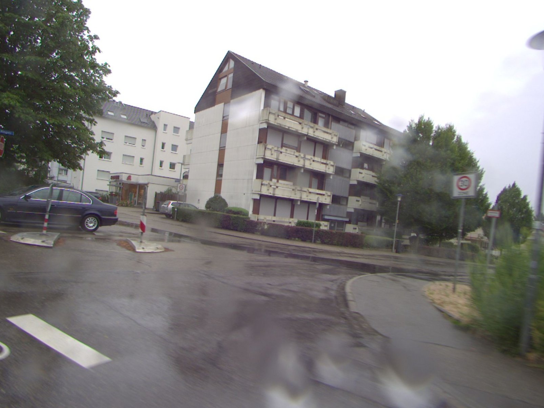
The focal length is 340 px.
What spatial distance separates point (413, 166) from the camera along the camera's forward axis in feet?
97.7

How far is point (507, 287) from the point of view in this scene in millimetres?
4975

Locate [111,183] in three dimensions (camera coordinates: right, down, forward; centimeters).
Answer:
(-2210, -265, 4546)

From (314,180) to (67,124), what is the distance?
67.6ft

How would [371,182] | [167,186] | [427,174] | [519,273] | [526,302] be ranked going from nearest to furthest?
[526,302] → [519,273] → [427,174] → [371,182] → [167,186]

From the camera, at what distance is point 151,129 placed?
5424cm

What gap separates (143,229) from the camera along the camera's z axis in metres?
9.77

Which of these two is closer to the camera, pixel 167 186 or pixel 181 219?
pixel 181 219

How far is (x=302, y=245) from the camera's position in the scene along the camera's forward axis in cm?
1975

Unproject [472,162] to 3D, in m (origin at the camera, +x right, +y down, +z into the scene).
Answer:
(18.92, -3.78, 32.47)

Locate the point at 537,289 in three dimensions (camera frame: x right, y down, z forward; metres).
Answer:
(3.49, 1.09, 4.49)

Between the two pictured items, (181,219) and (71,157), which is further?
(181,219)

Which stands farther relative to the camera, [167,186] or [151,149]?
[151,149]

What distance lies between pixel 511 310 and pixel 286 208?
24.7 meters

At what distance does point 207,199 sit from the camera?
3261cm

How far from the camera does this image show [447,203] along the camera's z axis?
97.1ft

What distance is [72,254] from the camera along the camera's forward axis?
726 centimetres

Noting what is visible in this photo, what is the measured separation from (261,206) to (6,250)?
21.3 metres

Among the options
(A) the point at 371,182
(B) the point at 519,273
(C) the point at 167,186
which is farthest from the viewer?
(C) the point at 167,186

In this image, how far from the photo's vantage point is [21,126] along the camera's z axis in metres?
17.1

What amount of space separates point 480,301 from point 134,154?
179 feet

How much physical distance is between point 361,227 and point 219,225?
16.6 metres

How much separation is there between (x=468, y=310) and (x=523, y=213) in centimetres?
5171
